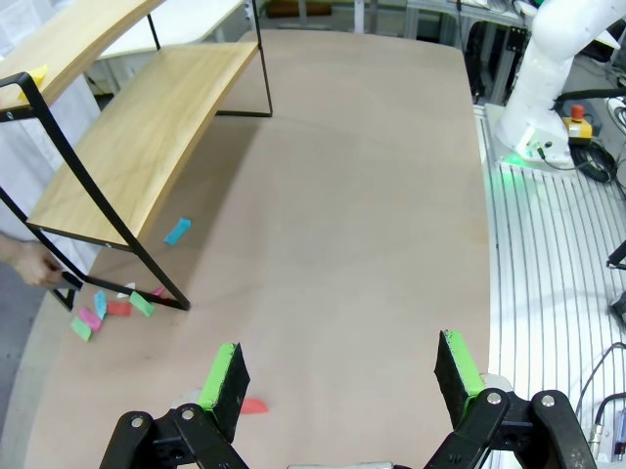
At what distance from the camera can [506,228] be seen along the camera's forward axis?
0.66 metres

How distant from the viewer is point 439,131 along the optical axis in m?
0.62

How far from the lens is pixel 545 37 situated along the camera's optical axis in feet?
1.72

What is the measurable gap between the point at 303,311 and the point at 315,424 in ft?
0.47

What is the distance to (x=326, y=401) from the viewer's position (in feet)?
1.25

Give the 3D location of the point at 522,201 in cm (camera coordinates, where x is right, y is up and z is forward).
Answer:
(45.7, 8.6, 69.8)

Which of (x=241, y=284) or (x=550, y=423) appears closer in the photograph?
(x=550, y=423)

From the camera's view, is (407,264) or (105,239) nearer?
(105,239)

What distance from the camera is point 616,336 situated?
0.51 meters

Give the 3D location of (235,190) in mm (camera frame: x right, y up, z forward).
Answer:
(-132, 81, 558)

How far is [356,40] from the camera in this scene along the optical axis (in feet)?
2.70

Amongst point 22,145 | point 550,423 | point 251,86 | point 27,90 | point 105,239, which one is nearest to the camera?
point 550,423

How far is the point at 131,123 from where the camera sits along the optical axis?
0.42 m

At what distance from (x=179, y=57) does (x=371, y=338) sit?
533mm

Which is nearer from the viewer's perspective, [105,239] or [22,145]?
[105,239]

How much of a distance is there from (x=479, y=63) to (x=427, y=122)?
192.3cm

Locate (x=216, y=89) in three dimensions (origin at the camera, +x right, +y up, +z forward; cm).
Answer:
(-13.8, 20.8, 44.5)

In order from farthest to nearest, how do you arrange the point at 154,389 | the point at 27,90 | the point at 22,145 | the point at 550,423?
the point at 22,145 > the point at 154,389 > the point at 27,90 > the point at 550,423

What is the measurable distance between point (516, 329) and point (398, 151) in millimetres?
378

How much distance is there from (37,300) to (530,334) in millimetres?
1965

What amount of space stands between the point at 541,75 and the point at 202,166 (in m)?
0.71

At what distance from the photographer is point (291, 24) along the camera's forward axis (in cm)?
273.1

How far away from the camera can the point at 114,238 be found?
321mm
